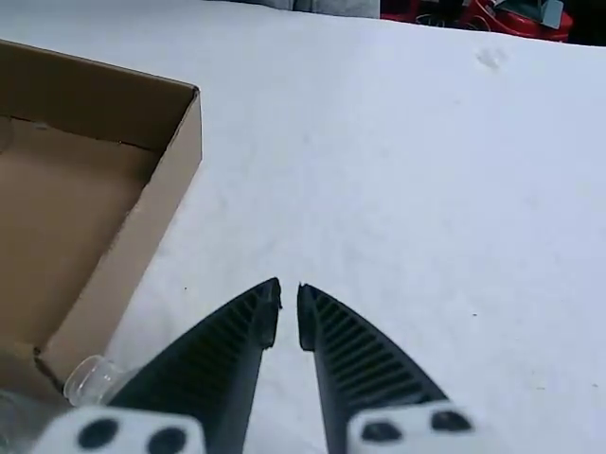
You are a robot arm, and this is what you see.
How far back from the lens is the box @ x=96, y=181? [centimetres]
23.9
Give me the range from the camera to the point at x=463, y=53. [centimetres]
42.1
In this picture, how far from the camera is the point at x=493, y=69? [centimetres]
41.1
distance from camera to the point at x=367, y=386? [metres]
0.088
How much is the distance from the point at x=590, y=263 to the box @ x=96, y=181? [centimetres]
30.4
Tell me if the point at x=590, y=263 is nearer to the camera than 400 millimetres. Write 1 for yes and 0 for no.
1
